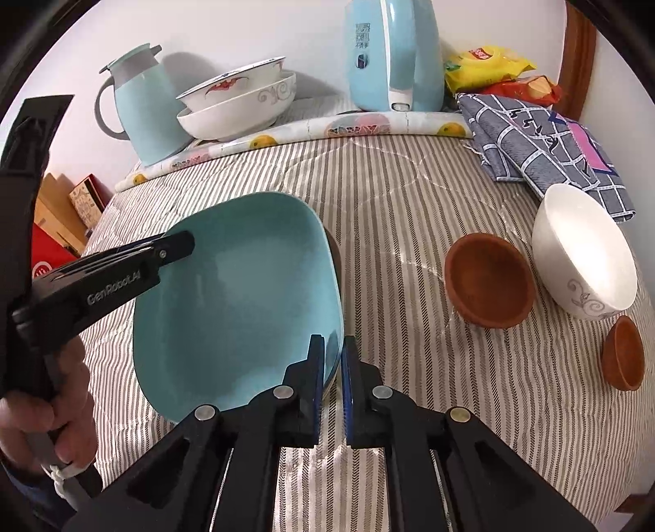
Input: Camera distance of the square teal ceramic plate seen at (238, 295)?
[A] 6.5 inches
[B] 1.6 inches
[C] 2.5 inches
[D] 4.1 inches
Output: [A]
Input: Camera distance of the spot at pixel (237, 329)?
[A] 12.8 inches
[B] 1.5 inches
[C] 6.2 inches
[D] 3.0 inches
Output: [C]
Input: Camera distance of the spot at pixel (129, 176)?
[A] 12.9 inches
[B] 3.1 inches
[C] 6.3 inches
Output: [A]
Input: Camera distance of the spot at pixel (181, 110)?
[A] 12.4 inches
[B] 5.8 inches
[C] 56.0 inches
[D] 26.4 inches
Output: [A]
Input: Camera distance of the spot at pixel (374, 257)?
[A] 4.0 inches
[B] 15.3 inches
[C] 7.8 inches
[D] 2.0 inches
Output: [C]
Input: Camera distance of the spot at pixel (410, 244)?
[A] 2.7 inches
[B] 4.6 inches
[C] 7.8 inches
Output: [C]
